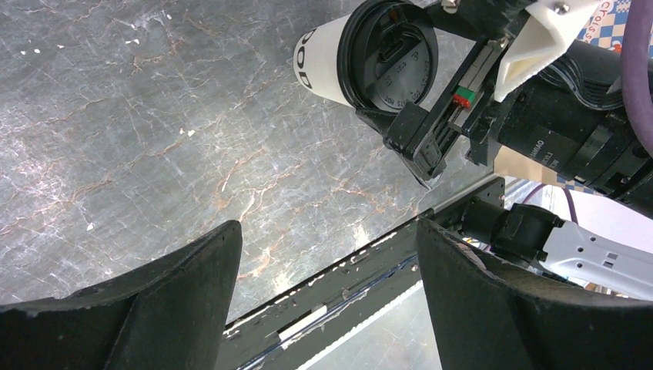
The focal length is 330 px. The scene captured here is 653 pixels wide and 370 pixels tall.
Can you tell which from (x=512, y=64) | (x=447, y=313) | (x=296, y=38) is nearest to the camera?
(x=447, y=313)

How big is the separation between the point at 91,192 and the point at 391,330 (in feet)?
1.484

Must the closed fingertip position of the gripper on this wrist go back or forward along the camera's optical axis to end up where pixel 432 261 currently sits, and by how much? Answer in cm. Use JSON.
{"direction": "back", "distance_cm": 2.5}

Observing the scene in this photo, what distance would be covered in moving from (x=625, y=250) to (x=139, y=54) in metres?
0.519

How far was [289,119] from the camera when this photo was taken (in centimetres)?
33.8

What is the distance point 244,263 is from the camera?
0.354 metres

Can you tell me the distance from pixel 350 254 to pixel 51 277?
30.6 centimetres

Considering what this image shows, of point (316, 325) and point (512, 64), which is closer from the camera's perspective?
point (512, 64)

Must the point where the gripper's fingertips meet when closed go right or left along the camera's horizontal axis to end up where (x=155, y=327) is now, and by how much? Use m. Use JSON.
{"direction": "left", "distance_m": 0.038}

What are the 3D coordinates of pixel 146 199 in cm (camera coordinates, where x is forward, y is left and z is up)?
(28.5, 16.0, -1.1)

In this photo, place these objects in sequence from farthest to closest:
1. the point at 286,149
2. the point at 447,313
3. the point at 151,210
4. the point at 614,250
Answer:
the point at 614,250 > the point at 286,149 > the point at 151,210 > the point at 447,313

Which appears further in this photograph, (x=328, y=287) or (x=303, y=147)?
(x=328, y=287)

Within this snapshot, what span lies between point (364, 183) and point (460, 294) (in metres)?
0.321

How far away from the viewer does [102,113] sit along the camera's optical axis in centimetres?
25.2

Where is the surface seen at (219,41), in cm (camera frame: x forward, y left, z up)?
(28.3, 9.6, 12.4)

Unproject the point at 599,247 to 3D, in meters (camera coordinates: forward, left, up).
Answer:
(0.383, -0.311, -0.072)

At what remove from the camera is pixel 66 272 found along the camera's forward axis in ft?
0.877

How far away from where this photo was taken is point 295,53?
0.313 meters

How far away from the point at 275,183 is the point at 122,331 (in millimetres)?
288

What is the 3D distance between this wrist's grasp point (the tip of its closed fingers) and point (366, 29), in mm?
147

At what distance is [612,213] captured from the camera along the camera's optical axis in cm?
66.9

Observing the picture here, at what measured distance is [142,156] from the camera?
0.275 metres

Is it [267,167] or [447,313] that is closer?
[447,313]

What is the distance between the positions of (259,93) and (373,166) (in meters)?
0.171

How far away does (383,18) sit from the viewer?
0.225 m

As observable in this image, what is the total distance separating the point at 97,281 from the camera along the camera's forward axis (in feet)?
0.924

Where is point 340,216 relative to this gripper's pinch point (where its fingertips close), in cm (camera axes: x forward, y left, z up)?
(26.2, -1.3, -1.9)
